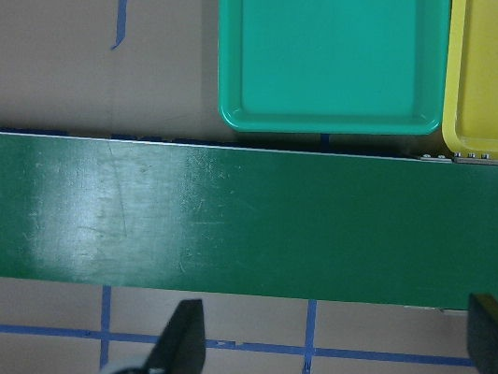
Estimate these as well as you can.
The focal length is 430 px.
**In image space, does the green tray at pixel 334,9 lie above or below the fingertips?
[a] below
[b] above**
b

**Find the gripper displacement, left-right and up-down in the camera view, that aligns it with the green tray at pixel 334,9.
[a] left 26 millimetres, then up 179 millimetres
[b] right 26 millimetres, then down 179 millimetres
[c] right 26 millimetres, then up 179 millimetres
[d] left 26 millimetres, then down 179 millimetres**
c

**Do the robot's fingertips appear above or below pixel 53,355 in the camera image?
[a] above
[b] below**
a

